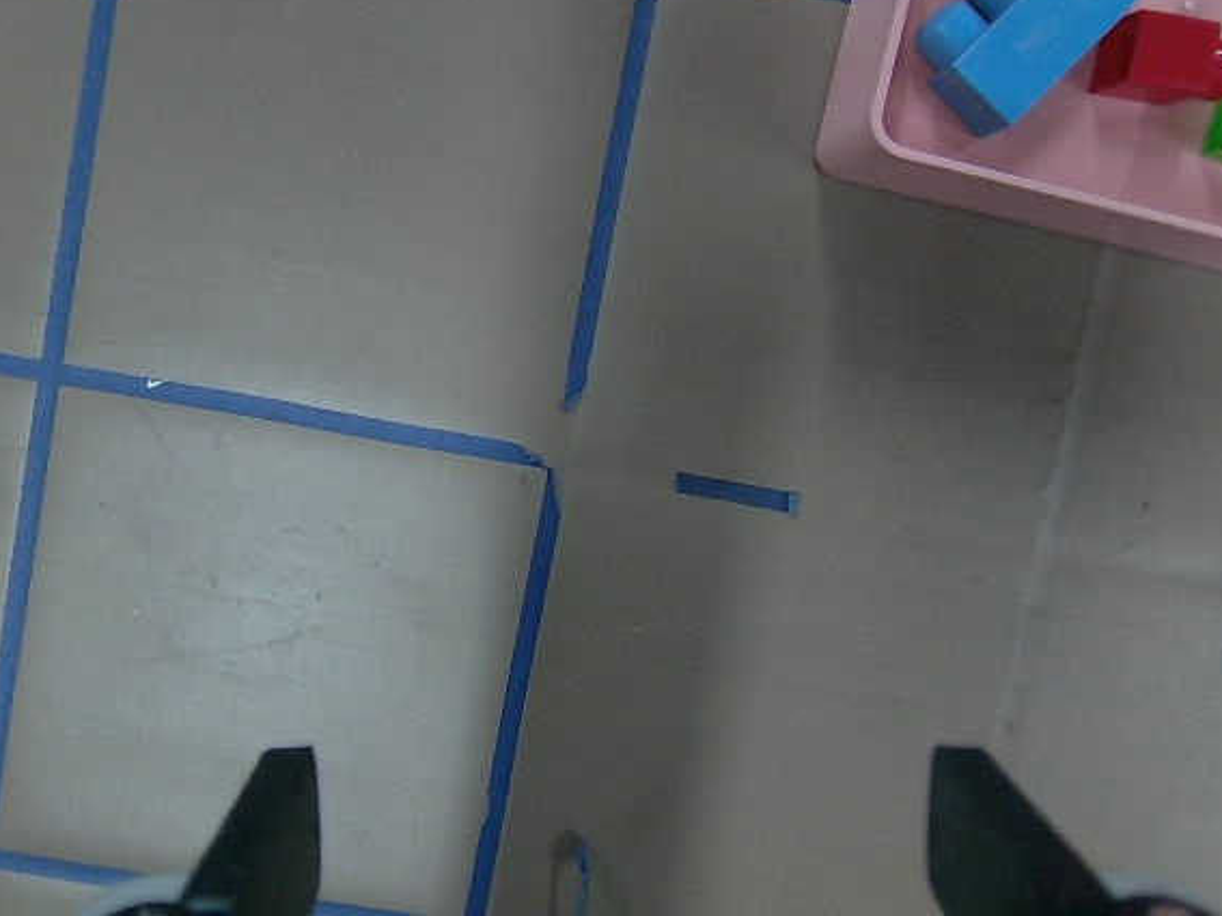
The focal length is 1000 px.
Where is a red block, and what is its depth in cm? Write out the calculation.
Location: (1158, 59)
Endpoints: (1163, 14), (1163, 102)
Size in pixels = 102 - 14 = 88 px
Actual size ≈ 3.8 cm
Distance from the camera = focal length * actual size / size in pixels = 1000 * 3.8 / 88 = 43.2 cm
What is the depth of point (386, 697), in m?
0.482
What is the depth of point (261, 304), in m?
0.465
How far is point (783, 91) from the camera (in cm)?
46.5
